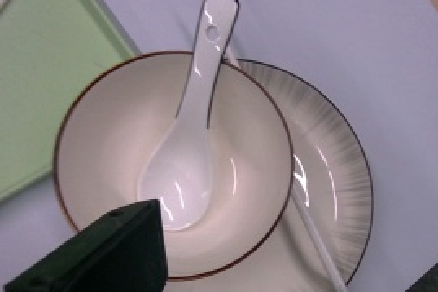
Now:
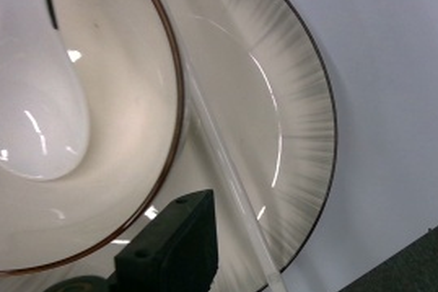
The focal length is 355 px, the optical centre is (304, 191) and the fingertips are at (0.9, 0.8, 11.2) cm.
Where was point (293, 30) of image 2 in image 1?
[335, 120]
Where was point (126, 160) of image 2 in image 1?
[232, 215]
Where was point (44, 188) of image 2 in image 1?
[176, 235]
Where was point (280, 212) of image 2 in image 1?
[336, 246]
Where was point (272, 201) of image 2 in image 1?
[330, 240]
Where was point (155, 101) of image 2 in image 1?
[252, 172]
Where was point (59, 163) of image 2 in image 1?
[189, 218]
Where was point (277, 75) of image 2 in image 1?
[326, 149]
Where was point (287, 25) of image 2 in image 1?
[331, 117]
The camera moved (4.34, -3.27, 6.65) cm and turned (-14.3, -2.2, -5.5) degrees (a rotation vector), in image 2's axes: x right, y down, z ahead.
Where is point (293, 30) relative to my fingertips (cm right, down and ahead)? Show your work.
In image 1: (335, 120)
Lens distortion: small
Without the rotation = (335, 120) rotated by (14.3, 2.2, 5.5) degrees = (364, 25)
Disparity in x = 364 - 293 = 71 px
Pixels from centre = 364 - 304 = 60 px
Depth = (focal length · move right - pixels from centre · move ahead) / disparity = (355 · 4.34 - 60 · 6.65) / 71 = (1540.7 - 399) / 71 = 1141.7 / 71 = 16.1 cm
Right of the camera = (x - centre x) · depth / focal length = (293 - 304) · 16.1 / 355 = -0.5 cm
Down from the camera = (y - centre y) · depth / focal length = (30 - 191) · 16.1 / 355 = -7.3 cm
From the fingertips = (right, down, depth) - fingertips = (-0.5, -7.3, 16.1) - (0.9, 0.8, 11.2) = (-1.4, -8.1, 4.9) cm
Between the fingers? no
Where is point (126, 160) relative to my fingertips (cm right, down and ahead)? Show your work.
In image 1: (232, 215)
Lens distortion: small
Without the rotation = (232, 215) rotated by (14.3, 2.2, 5.5) degrees = (247, 119)
Disparity in x = 247 - 126 = 121 px
Pixels from centre = 247 - 304 = -57 px
Depth = (focal length · move right - pixels from centre · move ahead) / disparity = (355 · 4.34 - (-57) · 6.65) / 121 = (1540.7 - (-379.05)) / 121 = 1919.75 / 121 = 15.9 cm
Right of the camera = (x - centre x) · depth / focal length = (126 - 304) · 15.9 / 355 = -8.0 cm
Down from the camera = (y - centre y) · depth / focal length = (160 - 191) · 15.9 / 355 = -1.4 cm
From the fingertips = (right, down, depth) - fingertips = (-8.0, -1.4, 15.9) - (0.9, 0.8, 11.2) = (-8.9, -2.2, 4.7) cm
Between the fingers? no
